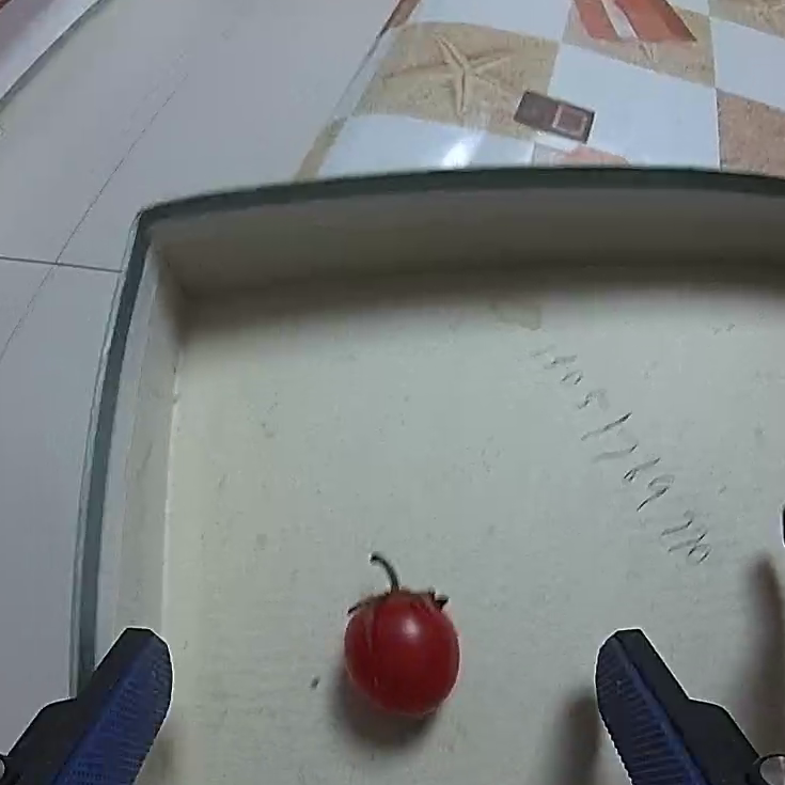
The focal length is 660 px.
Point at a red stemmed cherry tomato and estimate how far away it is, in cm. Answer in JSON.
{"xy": [403, 644], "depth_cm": 11.8}
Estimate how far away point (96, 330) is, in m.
0.90
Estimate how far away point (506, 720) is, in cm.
12.6
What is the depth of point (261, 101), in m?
1.06
